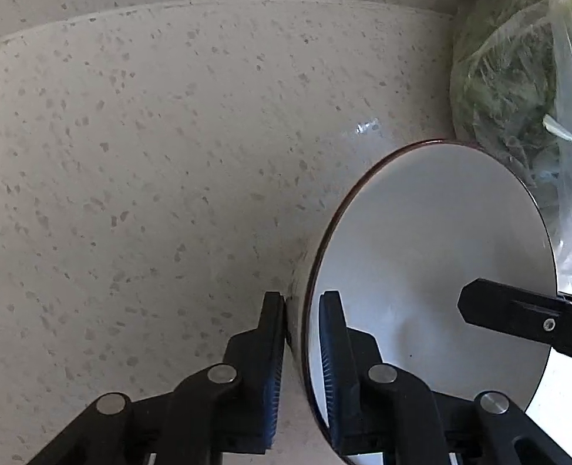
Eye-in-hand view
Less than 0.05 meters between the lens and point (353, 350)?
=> No
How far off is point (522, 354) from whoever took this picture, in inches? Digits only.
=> 5.2
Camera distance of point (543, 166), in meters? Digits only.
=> 0.226
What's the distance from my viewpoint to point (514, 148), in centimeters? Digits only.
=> 23.7
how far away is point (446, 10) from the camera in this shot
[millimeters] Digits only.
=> 290
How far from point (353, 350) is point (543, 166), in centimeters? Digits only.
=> 24.5
